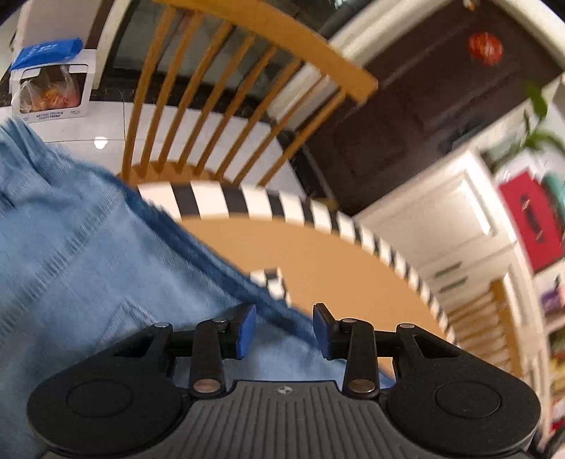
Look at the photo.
I'm trying to figure out if the spot at (279, 237) or the spot at (419, 291) is closer to the camera. Which? spot at (279, 237)
Which is further into the scene, the spot at (335, 168) or the spot at (316, 254)? spot at (335, 168)
From the camera, how far is the spot at (96, 259)? Answer in cm. Number only. 10.9
Give the depth of the spot at (246, 248) relative to the camera. Answer in cm. Number only. 22.3
